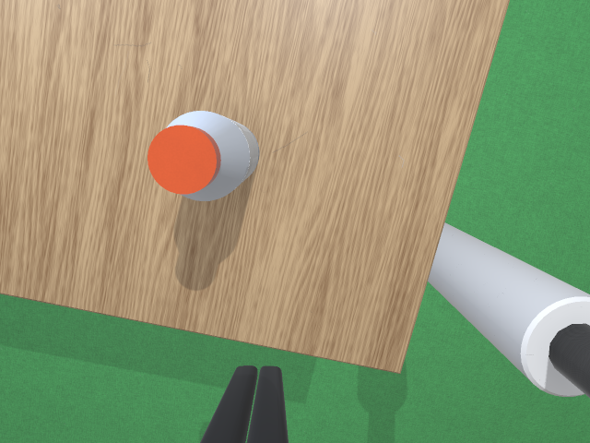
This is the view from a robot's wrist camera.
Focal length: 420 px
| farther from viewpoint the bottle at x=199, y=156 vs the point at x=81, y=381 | the point at x=81, y=381 |
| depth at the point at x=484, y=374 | 1.176 m |
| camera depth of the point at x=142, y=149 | 0.333 m |
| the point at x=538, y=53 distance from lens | 1.025 m |
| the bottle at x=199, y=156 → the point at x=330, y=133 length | 0.170 m |
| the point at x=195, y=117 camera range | 0.216 m |
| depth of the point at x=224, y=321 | 0.361 m |
